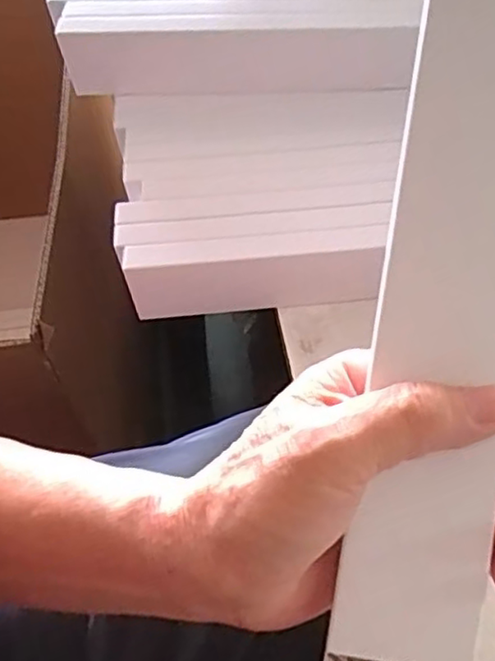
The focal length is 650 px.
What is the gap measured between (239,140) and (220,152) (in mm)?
17

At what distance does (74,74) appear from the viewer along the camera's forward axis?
1.472 feet

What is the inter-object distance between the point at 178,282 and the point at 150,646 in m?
0.206

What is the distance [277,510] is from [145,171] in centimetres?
28.4

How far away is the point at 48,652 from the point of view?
1.232ft

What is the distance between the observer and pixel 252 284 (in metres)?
0.399

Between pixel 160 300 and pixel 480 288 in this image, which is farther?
pixel 160 300

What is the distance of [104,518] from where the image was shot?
0.803 ft

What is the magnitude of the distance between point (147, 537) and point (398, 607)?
0.091 metres

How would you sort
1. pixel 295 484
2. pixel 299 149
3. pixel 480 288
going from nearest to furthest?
pixel 295 484, pixel 480 288, pixel 299 149

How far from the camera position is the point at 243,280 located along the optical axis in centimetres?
39.4

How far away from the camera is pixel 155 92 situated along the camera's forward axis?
0.462 metres

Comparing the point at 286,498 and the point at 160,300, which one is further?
the point at 160,300

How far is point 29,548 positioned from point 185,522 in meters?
0.074

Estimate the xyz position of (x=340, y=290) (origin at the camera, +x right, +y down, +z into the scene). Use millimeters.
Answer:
(60, -26, 410)

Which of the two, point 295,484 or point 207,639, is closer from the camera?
point 295,484

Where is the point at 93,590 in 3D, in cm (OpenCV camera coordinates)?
(-5.7, 9.7, 25.6)

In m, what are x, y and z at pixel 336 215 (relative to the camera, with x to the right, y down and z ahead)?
(0.055, -0.071, 0.392)

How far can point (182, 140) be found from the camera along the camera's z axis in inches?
17.47

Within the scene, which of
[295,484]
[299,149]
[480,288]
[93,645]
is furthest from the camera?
[299,149]

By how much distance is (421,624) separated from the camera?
0.749 ft

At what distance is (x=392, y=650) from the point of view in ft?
0.751

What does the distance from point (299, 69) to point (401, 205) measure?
258 mm
